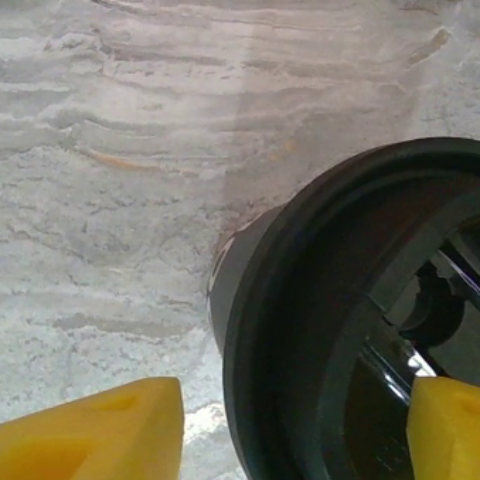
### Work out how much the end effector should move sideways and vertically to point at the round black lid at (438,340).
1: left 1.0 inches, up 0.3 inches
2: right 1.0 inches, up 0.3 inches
2

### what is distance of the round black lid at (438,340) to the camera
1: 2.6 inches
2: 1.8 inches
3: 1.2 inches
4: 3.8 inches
4

